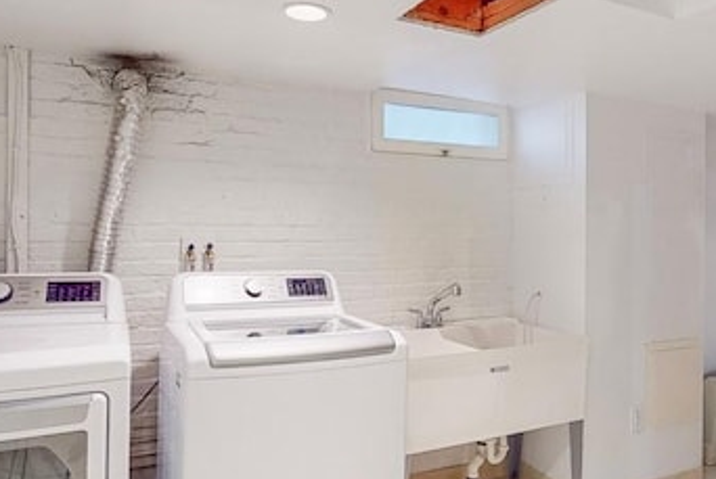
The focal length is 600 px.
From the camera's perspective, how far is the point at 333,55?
2.35 m

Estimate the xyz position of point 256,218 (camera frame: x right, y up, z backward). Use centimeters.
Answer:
(-45, 10, -279)

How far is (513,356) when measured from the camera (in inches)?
101

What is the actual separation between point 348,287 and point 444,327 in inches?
21.1

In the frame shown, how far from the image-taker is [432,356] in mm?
2427

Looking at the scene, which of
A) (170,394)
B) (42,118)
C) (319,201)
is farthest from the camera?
(319,201)

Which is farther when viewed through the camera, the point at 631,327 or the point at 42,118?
the point at 631,327

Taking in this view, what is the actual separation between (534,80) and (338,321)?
1.39 metres

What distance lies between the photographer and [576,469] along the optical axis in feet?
9.13

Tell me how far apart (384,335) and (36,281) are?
123 cm

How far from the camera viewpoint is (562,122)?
297cm

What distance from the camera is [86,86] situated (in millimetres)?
2521

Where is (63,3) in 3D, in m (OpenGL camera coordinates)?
(-0.90, 0.73, -1.92)

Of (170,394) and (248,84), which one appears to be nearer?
(170,394)

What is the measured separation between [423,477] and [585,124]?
6.58ft

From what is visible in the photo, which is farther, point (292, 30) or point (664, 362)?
point (664, 362)

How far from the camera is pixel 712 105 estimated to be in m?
2.96

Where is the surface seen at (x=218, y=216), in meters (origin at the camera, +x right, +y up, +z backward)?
(-0.61, 0.11, -2.73)

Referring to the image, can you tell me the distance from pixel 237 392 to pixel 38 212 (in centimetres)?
124

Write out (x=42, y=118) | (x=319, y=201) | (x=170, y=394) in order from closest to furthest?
(x=170, y=394)
(x=42, y=118)
(x=319, y=201)

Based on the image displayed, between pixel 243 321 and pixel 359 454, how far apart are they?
0.70 meters

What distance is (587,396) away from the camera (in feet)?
9.32

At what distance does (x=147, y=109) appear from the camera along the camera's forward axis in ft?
8.47
